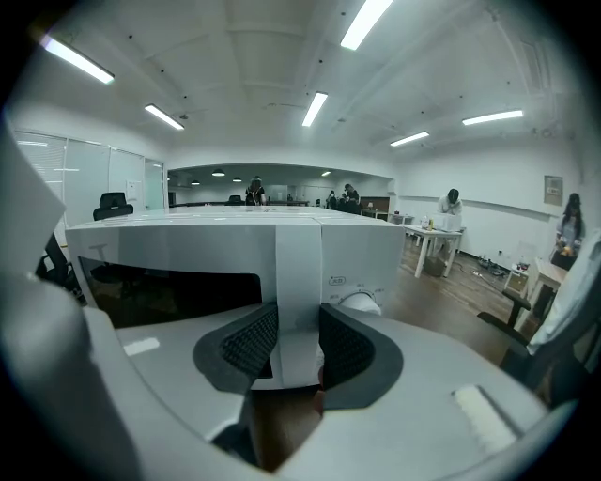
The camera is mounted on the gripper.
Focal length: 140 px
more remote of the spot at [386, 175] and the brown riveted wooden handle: no brown riveted wooden handle in this image
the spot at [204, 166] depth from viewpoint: 3.68 m
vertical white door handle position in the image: [299, 273]
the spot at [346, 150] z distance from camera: 4.17 m
